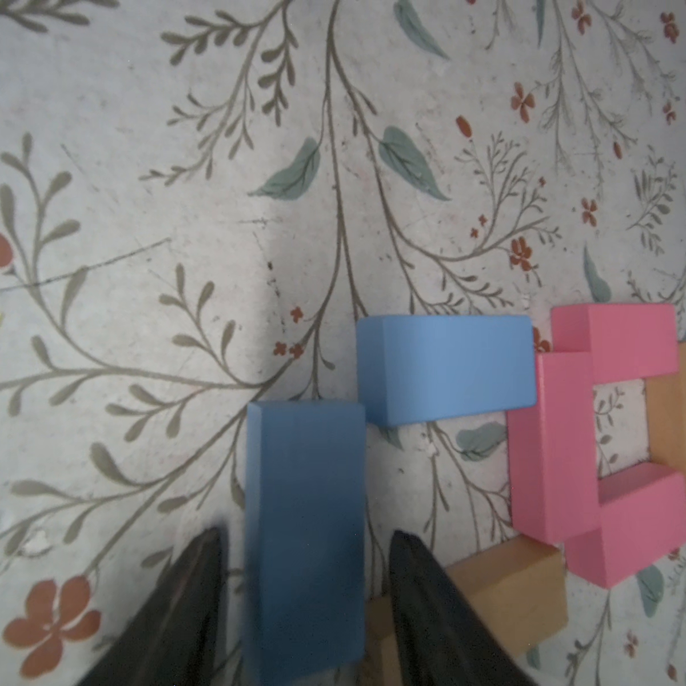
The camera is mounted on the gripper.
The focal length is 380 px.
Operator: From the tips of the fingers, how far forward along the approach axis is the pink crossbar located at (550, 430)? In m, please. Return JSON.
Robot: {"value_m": 0.043}
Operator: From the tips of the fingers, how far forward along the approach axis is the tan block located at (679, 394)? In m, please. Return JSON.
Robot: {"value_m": 0.080}
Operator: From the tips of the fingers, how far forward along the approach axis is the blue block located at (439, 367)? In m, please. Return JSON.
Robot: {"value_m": 0.035}
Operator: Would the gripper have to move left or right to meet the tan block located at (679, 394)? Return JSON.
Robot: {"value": "right"}
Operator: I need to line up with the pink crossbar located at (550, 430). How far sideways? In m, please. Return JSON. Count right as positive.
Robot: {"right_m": 0.082}
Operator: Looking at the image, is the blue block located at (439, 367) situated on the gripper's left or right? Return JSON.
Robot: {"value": "right"}
